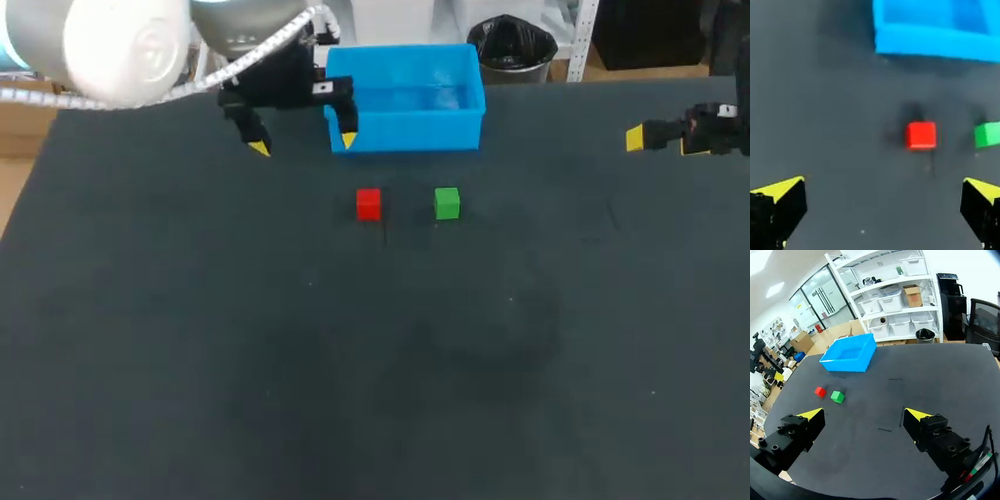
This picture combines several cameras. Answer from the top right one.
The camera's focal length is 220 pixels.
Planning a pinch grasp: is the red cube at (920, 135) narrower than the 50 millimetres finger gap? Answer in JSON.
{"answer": true}
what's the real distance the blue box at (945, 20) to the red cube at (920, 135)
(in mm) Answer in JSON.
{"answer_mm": 212}
